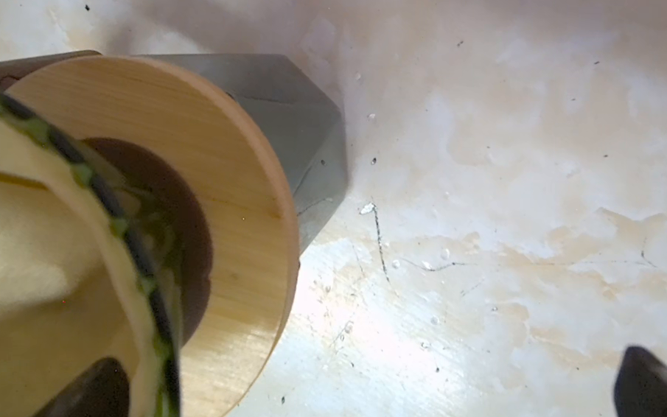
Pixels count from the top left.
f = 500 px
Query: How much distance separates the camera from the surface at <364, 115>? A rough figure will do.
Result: About 9 in
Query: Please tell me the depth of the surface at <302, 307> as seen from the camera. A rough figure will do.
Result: About 10 in
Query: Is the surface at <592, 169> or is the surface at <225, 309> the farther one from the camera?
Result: The surface at <592, 169>
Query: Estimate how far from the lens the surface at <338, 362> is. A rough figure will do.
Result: About 10 in
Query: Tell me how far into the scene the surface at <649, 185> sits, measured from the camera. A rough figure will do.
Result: About 8 in
